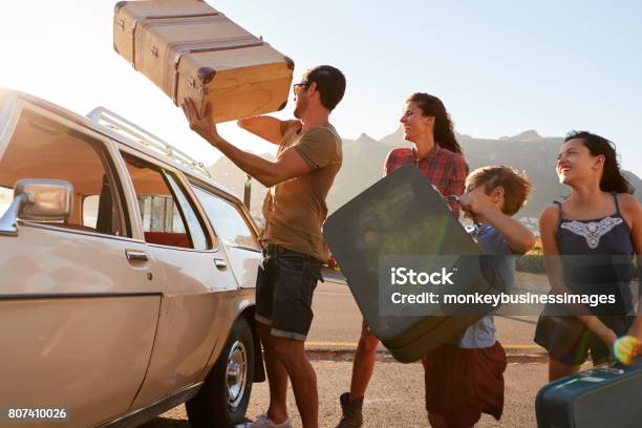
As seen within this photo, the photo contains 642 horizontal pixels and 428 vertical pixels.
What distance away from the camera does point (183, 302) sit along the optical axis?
2.87 meters

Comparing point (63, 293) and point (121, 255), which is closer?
point (63, 293)

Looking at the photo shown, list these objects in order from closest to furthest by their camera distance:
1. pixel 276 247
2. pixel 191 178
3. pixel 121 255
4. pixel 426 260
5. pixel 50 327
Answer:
pixel 426 260, pixel 50 327, pixel 121 255, pixel 276 247, pixel 191 178

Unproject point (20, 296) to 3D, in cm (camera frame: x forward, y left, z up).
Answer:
(184, 89, -24)

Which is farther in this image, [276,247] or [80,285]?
[276,247]

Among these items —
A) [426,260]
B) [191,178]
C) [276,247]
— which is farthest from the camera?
[191,178]

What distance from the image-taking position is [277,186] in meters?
3.32

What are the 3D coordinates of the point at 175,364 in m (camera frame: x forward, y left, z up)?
(2.86, 0.67, -0.69)

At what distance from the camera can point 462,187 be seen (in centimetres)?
364

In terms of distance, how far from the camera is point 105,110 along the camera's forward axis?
2832mm

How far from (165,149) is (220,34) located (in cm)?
88

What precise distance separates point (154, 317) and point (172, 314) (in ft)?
0.59

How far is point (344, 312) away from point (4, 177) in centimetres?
728

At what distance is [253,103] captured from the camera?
9.73 feet

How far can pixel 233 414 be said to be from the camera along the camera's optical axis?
3.70 meters

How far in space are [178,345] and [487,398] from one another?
1412 mm

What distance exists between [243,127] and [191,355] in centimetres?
136

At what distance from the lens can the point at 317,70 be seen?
11.0 feet

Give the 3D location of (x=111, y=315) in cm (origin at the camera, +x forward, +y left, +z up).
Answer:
(227, 76, -37)

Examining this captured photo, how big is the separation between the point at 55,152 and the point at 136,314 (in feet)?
4.86

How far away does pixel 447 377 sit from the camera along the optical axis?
7.14 ft

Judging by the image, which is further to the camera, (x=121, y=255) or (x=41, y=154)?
(x=41, y=154)

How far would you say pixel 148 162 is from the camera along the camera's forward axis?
3148mm
